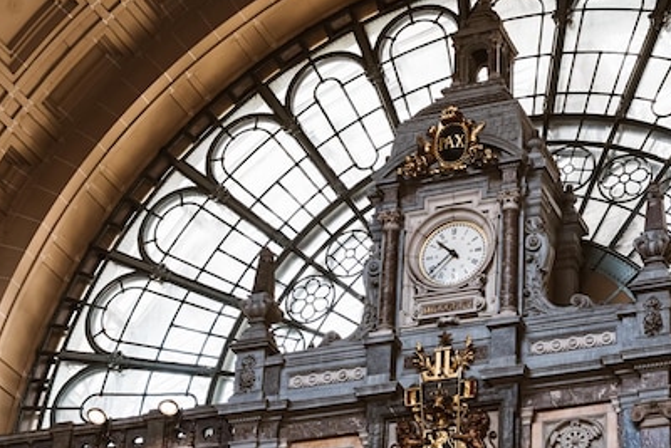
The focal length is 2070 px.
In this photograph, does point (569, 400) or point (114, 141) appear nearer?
point (569, 400)

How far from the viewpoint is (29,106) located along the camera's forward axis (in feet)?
136

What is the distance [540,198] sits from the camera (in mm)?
34984

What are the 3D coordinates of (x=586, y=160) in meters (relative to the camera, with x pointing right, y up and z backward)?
(4.74, 1.21, -38.96)

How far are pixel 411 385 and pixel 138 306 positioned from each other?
350 inches

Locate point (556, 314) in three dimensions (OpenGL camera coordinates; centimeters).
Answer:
(360, -148, -3366)

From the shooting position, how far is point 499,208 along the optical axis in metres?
35.1

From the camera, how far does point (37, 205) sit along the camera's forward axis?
41.4 metres

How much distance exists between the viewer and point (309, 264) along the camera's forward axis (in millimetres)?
40087

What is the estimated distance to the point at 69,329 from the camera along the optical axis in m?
41.3

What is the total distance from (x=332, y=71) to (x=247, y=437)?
32.9ft

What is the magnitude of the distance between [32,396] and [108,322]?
2060 millimetres

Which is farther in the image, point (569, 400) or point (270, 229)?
point (270, 229)

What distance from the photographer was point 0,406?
4008 cm

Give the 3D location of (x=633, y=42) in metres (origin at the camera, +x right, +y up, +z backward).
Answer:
(5.71, 3.48, -39.53)

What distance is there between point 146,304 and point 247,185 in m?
3.11

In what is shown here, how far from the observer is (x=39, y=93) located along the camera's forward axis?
4144 cm

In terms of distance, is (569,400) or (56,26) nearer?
(569,400)

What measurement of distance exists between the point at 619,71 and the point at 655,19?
47.4 inches

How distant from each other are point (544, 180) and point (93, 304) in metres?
10.7

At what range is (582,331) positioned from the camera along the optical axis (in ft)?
109
